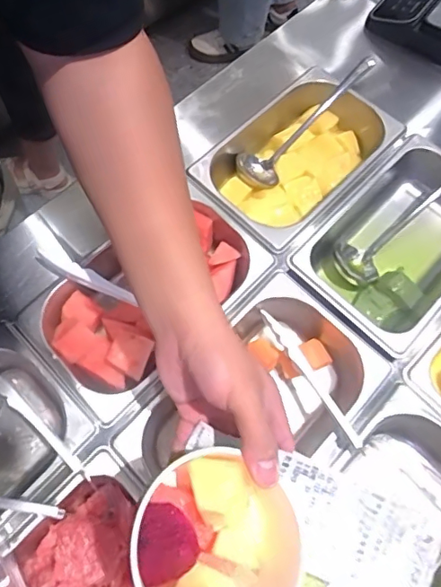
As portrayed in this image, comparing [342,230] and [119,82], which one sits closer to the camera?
[119,82]

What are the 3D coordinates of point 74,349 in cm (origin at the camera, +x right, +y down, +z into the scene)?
(-15.3, 5.7, 53.1)

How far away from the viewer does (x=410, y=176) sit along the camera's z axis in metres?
0.648

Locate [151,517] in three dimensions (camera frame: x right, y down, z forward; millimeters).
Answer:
(-45, 141, 345)

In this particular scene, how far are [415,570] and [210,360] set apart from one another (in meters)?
0.210

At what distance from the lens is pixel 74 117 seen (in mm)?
358

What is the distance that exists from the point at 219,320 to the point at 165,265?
5.7 cm

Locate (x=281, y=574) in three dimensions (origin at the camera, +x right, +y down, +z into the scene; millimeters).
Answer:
(39, 186, 376)

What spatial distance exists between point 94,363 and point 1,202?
0.235 metres

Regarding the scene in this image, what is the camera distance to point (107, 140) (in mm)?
360

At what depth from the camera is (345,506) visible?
0.412 metres

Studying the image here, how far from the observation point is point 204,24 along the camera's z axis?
4.771 feet

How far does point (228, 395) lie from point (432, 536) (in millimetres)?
179

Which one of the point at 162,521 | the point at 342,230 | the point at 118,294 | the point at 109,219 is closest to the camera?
the point at 162,521

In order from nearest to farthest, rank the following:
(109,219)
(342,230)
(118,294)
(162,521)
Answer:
(162,521)
(109,219)
(118,294)
(342,230)

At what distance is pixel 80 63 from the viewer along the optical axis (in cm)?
33.9

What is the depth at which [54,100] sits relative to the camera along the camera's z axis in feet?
1.180

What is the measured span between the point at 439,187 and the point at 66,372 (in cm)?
48.8

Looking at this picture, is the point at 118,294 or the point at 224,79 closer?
the point at 118,294

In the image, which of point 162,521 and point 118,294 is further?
point 118,294

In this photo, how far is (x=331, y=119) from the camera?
68.7 centimetres

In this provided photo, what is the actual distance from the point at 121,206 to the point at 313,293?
26.1cm

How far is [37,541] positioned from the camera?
0.504 m
